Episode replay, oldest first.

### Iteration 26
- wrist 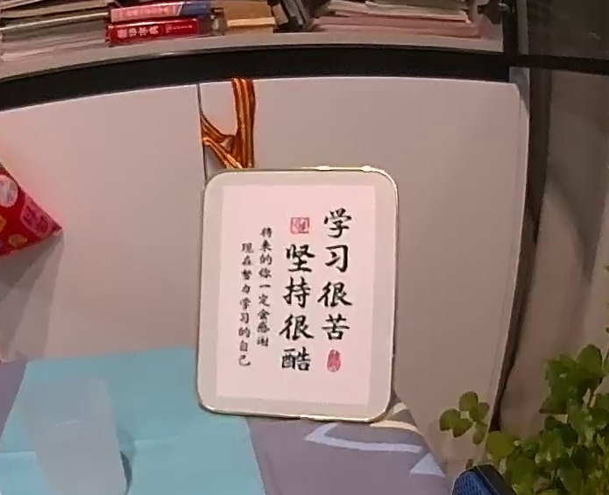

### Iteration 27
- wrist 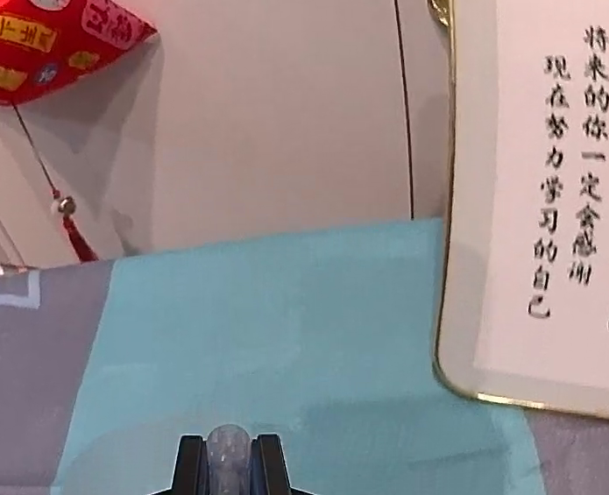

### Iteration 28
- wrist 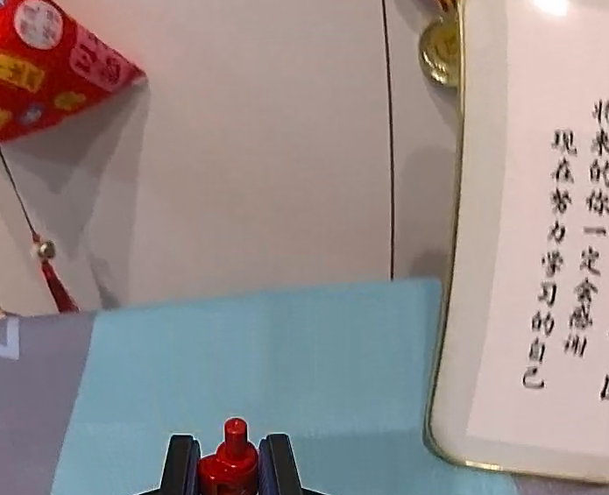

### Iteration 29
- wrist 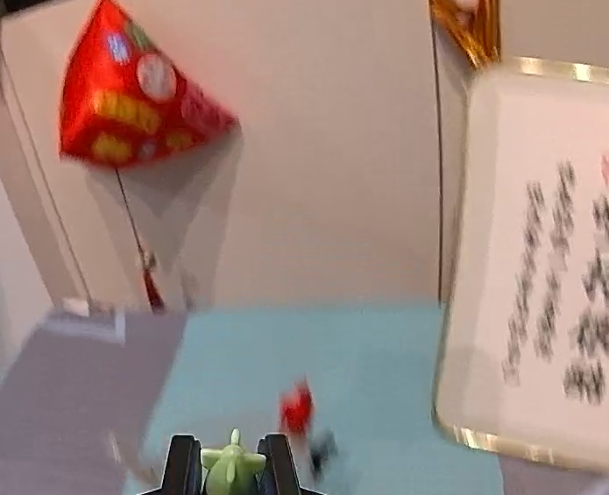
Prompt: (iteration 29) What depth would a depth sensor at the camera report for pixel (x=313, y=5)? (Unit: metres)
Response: 0.532

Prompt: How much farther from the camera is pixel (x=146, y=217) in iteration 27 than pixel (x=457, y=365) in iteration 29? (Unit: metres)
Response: 0.291

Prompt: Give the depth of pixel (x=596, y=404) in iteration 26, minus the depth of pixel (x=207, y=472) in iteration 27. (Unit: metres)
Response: 0.448

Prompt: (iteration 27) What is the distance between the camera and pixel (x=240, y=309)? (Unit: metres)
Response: 0.335

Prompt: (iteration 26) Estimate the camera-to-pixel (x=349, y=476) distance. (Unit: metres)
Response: 0.426

